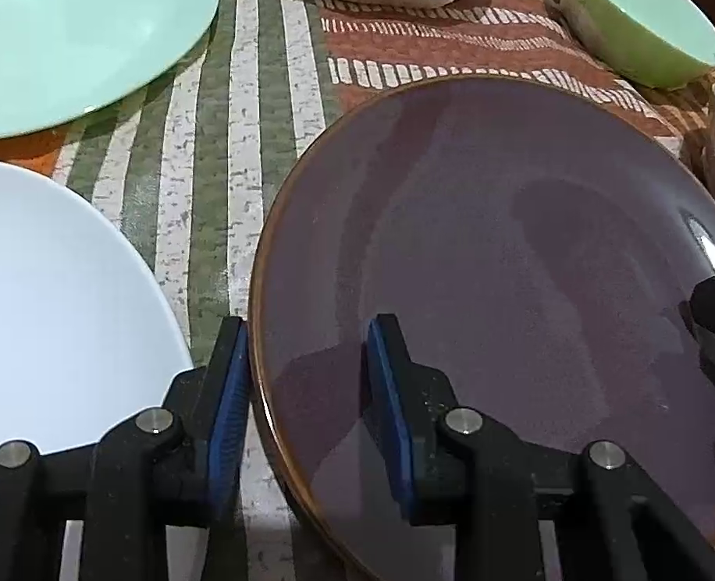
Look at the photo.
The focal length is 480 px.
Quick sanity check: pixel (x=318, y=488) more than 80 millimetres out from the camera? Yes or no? Yes.
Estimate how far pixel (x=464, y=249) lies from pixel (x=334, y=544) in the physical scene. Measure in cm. I'd say 9 centimetres.
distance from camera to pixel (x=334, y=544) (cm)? Approximately 10 centimetres.
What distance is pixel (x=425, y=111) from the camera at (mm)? I'd say 159 millimetres.
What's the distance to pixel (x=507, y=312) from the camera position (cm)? The camera is 14 centimetres from pixel (x=507, y=312).
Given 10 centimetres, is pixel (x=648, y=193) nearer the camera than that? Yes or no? No.
